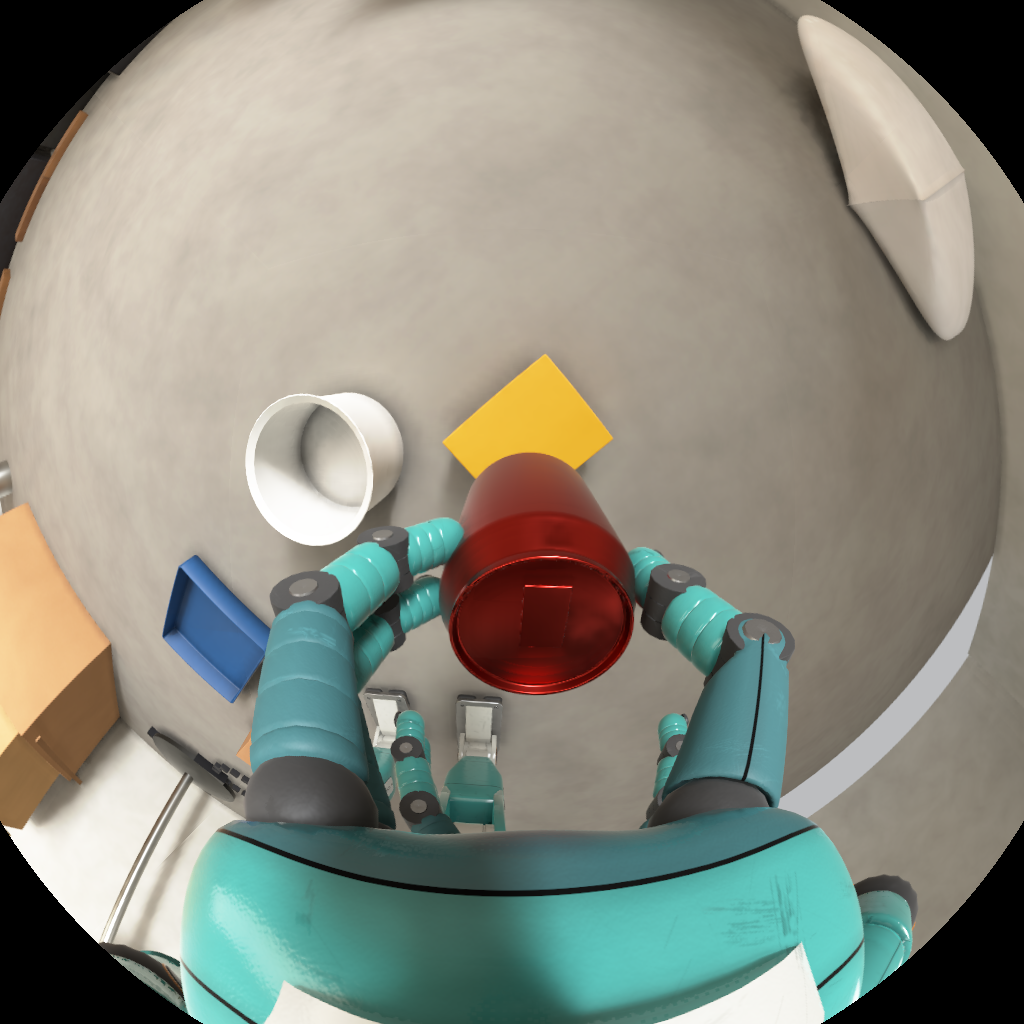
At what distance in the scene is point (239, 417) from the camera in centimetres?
48.8

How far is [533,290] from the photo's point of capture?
44.2 cm

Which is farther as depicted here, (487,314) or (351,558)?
(487,314)

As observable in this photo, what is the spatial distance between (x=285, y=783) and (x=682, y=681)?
0.85m

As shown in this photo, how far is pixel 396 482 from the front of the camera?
533 millimetres

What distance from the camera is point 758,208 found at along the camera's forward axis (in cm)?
36.7

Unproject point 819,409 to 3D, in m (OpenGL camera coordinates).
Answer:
(0.584, 0.195, -0.490)

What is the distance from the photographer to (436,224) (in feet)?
1.32

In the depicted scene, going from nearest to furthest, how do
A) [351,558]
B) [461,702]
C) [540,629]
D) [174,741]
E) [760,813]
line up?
[760,813]
[351,558]
[540,629]
[461,702]
[174,741]

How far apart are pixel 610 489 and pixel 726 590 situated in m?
0.34

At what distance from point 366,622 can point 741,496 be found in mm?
636

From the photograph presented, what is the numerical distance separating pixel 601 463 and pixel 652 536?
0.16 metres

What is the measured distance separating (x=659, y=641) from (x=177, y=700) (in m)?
1.59

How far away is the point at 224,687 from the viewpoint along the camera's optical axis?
2.205 ft

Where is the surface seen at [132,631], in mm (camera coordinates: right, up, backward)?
(-1282, -404, -678)

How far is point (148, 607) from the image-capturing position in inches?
25.06

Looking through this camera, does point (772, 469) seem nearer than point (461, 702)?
Yes

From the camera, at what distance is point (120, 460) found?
0.50 m

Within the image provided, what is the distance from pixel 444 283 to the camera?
0.44m

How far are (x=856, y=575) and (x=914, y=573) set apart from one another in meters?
0.45

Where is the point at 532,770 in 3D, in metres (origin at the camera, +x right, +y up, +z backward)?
(0.055, -0.695, -0.796)

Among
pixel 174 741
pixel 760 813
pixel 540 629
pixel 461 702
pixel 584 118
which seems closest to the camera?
pixel 760 813
